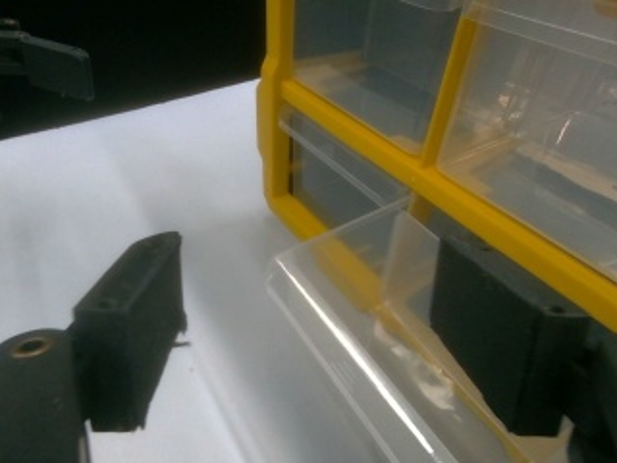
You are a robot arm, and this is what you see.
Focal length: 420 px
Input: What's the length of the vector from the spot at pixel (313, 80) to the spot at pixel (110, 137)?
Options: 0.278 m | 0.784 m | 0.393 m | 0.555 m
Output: 0.278 m
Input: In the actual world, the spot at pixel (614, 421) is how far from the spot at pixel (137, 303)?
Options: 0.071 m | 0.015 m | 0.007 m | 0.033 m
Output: 0.071 m
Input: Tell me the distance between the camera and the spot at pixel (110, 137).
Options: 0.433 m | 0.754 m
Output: 0.433 m
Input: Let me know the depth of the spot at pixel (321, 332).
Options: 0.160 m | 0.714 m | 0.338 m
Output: 0.160 m
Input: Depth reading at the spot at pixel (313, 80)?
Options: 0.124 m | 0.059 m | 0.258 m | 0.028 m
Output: 0.258 m
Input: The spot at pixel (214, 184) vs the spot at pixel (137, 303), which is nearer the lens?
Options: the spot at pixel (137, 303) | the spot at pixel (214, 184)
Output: the spot at pixel (137, 303)
